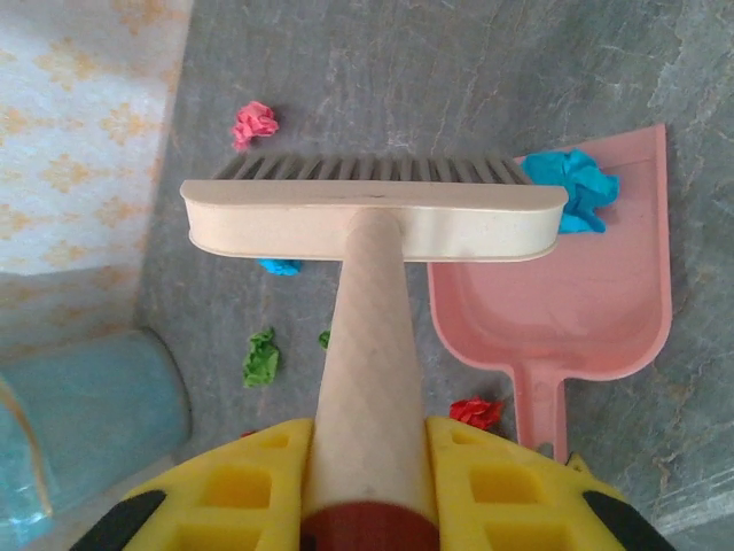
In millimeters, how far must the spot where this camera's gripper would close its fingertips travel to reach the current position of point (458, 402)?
238

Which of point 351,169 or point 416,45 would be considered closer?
point 351,169

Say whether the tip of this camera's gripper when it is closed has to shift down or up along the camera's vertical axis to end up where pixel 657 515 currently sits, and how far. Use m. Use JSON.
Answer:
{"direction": "down", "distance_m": 0.108}

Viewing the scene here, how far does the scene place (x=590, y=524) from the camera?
6.0 cm

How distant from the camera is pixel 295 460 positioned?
0.251 ft

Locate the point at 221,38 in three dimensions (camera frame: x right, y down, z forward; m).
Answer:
(-0.148, -0.230, 0.438)

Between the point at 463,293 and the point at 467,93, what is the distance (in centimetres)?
13.1

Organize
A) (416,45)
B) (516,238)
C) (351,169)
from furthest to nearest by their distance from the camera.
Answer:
1. (416,45)
2. (351,169)
3. (516,238)

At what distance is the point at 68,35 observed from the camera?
17.57 inches

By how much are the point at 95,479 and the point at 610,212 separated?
0.690 m

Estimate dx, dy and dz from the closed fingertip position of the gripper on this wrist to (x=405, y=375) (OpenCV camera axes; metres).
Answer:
(0.007, -0.013, 0.001)

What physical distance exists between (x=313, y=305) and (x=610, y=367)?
26.8 centimetres

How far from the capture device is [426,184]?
17.8 cm

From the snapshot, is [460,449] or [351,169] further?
[351,169]

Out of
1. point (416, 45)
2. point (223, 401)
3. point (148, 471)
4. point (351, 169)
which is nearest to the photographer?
point (351, 169)

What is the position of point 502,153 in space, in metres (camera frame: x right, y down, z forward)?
(0.081, -0.073, 0.275)

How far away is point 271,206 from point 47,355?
0.643 meters

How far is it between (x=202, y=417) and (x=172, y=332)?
13.6 cm

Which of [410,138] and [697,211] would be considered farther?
[410,138]

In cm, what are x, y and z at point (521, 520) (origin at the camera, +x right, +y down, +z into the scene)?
(2.1, 3.4, 6.1)

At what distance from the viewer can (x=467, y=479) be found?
0.230 feet

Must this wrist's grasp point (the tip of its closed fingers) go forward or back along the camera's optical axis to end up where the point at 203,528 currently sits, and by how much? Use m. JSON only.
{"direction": "back", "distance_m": 0.033}

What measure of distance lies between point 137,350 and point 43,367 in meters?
0.118

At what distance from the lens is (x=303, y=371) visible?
1.540 feet

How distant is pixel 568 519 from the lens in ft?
0.202

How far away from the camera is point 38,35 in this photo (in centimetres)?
43.2

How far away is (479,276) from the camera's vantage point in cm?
30.4
